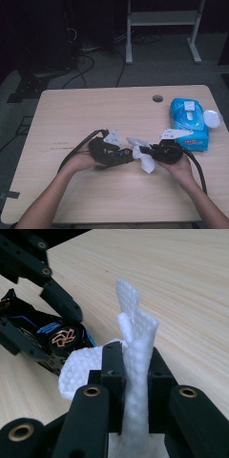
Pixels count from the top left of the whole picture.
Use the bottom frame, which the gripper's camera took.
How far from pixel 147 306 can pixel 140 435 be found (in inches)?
7.45

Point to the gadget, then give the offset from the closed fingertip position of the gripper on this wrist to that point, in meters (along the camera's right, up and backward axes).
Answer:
[49,338], offset (-0.050, 0.012, -0.031)

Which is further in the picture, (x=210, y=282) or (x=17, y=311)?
(x=210, y=282)

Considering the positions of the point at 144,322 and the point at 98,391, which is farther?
the point at 144,322

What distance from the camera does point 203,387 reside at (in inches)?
6.39

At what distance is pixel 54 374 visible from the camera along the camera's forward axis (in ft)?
0.650

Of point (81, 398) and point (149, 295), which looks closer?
point (81, 398)

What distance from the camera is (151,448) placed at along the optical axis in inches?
3.15

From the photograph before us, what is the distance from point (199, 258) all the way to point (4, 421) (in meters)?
0.318

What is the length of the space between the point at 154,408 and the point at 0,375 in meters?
0.189

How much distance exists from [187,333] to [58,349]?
0.423 ft

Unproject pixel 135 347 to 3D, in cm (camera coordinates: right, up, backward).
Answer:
(0.9, -0.2, -9.1)

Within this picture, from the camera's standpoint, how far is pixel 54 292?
0.520ft

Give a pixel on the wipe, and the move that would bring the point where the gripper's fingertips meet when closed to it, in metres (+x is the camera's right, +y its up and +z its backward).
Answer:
[138, 344], offset (0.006, 0.008, 0.021)

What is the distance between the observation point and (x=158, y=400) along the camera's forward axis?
78 millimetres

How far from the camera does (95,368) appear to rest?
3.86 inches

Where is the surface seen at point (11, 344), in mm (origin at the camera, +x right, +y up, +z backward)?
(-73, -1, -144)

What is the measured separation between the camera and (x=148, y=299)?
25.8cm

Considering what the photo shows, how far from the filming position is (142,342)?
9.1 cm
